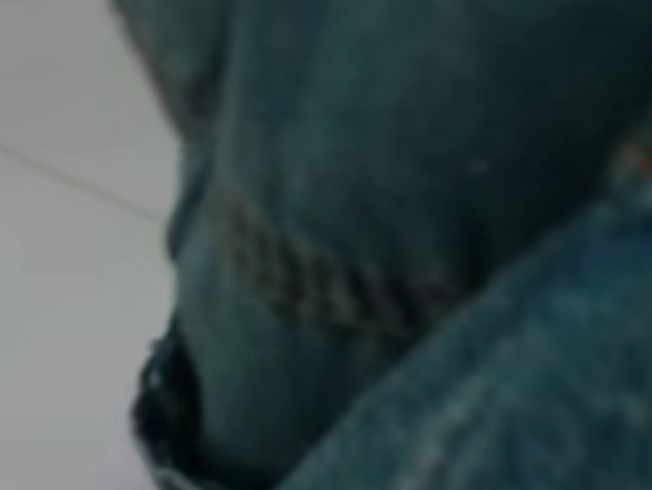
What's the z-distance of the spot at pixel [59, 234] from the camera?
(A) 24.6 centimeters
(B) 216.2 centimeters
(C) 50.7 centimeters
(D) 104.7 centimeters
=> (C)
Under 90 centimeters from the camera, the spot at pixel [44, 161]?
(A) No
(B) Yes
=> (B)
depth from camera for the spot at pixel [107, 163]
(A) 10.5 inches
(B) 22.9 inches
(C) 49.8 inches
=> (B)
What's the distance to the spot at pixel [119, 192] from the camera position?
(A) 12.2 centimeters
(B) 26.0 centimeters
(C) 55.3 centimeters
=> (C)
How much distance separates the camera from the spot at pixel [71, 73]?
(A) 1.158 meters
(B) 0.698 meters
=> (B)
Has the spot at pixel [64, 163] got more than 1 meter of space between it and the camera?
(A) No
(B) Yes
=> (A)
